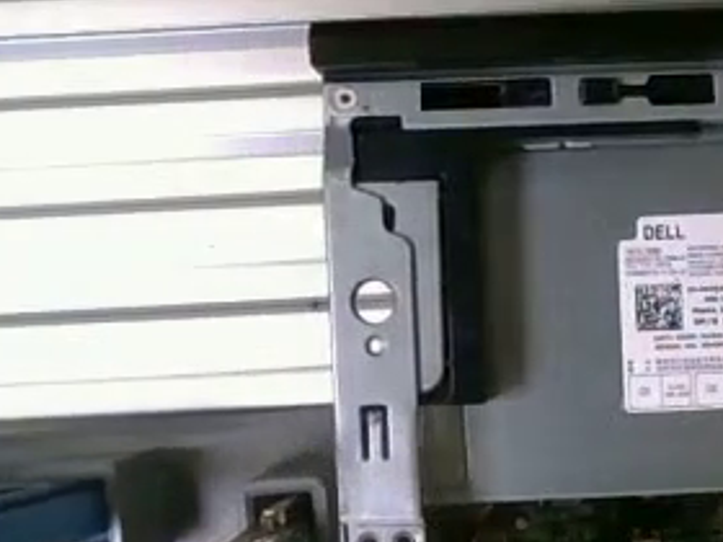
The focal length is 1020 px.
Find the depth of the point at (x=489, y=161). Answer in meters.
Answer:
Approximately 0.222 meters.
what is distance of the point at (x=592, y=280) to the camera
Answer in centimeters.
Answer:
Around 21.7 centimeters.
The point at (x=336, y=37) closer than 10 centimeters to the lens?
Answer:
No.
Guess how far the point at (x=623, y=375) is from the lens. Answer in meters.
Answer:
Its depth is about 0.215 meters.
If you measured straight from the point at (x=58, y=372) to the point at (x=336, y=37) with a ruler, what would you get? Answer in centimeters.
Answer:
Close to 23.0 centimeters.
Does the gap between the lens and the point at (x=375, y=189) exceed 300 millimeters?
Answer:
No.
